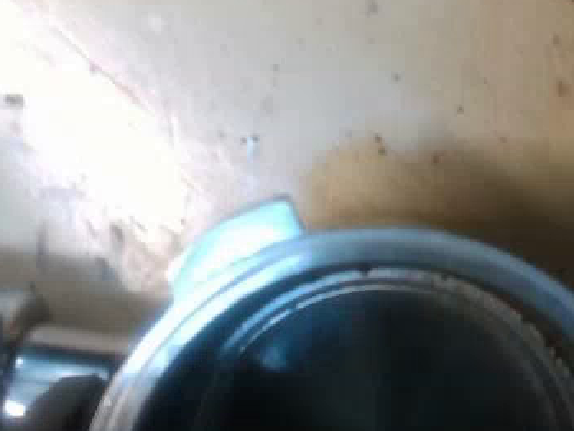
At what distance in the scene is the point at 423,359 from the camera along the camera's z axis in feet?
0.360

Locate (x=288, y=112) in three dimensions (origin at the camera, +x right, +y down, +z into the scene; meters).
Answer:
(0.000, -0.014, 0.133)

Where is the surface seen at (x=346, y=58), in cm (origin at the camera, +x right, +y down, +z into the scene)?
(0.8, -2.0, 13.1)

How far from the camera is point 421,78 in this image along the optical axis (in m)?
0.129

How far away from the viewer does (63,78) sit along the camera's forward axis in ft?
0.455

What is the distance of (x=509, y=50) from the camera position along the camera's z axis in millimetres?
127

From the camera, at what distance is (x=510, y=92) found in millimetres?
127

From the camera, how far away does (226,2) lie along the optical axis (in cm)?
13.3

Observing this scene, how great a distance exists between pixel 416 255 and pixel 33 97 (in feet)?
0.209

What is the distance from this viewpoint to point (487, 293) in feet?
0.351

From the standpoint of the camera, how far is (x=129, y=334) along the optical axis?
14.2cm

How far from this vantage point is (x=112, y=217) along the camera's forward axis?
0.140 metres

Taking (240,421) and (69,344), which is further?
(69,344)

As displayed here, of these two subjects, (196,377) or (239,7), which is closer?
(196,377)

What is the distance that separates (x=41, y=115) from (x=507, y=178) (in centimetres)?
6.3

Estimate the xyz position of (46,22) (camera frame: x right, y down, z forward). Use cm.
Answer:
(-3.2, -2.6, 13.8)

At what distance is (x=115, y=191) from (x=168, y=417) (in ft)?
0.145

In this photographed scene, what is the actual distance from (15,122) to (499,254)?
72 mm

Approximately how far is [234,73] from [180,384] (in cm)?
4.8

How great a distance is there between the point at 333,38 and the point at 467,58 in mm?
18
